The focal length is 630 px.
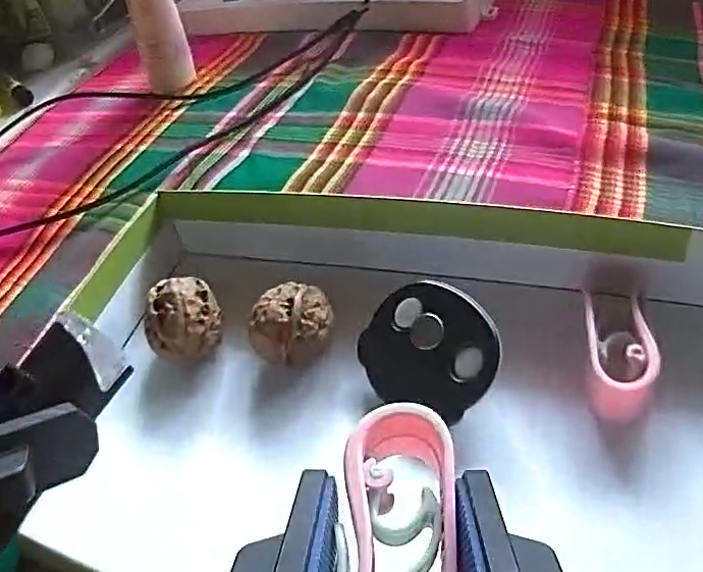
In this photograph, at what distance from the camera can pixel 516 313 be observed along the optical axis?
0.213 m

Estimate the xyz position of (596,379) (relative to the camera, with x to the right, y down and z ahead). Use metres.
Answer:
(0.071, 0.027, 0.170)

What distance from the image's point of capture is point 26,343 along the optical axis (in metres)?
0.254

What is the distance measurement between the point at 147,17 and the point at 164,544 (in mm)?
326

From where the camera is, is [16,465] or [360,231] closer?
[16,465]

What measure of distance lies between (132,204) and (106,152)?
7.4 centimetres

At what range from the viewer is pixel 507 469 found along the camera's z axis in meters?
0.173

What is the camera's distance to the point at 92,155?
363mm

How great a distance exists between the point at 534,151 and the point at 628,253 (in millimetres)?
102

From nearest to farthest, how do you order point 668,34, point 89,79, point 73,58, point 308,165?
point 308,165 → point 668,34 → point 89,79 → point 73,58

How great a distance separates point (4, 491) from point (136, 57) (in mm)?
452

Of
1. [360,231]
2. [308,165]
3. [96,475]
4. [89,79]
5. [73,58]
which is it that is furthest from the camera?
[73,58]

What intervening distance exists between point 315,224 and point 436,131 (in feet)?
0.348

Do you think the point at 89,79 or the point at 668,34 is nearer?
the point at 668,34

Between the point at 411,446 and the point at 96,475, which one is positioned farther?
the point at 96,475

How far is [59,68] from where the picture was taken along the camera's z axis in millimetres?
516

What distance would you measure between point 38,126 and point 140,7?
0.419 ft

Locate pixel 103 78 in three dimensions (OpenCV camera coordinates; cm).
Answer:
(-20.2, -17.1, 46.5)

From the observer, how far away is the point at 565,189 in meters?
0.259

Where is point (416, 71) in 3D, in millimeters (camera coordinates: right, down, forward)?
(37, -127, 356)

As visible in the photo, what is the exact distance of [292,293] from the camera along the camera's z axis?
8.15 inches

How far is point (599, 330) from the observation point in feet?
0.604

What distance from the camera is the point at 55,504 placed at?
7.54 inches
